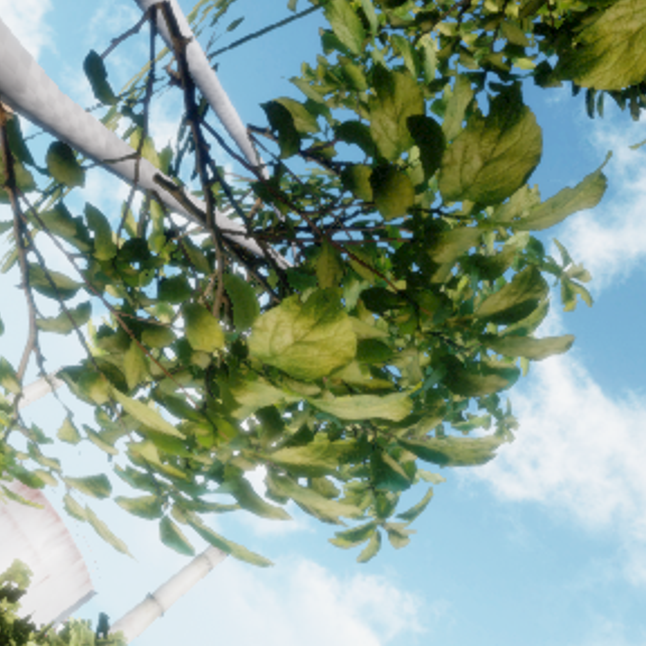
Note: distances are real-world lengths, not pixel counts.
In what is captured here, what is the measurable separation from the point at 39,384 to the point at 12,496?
2524 inches

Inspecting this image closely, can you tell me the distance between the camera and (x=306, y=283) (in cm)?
228

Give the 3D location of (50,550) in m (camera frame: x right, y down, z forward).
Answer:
(-20.48, 16.81, 54.70)

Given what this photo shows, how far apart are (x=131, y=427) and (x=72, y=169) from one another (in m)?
0.91

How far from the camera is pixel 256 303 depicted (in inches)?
62.9

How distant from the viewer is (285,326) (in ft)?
5.29

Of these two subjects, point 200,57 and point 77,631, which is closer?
point 200,57

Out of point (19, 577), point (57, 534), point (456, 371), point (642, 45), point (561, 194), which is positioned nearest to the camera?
point (642, 45)

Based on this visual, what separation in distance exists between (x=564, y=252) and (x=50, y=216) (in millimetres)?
2323

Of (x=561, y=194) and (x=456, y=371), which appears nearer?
(x=561, y=194)

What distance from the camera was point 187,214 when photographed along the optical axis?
2.34m

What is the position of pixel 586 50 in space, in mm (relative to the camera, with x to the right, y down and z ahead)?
(546, -571, 1464)

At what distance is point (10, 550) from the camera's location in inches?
2097

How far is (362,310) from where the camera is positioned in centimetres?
246

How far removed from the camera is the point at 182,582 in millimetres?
55014

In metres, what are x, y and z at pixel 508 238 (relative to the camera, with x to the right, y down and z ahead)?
(0.83, -0.39, 3.24)

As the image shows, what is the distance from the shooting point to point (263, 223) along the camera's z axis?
394 cm

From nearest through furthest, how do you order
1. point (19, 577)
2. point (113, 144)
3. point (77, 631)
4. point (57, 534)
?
point (113, 144), point (77, 631), point (19, 577), point (57, 534)

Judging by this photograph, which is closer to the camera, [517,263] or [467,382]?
[467,382]

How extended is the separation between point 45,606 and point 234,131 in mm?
60431

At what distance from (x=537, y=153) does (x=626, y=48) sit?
0.30 meters

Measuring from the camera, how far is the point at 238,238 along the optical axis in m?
2.60

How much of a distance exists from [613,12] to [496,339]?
87cm
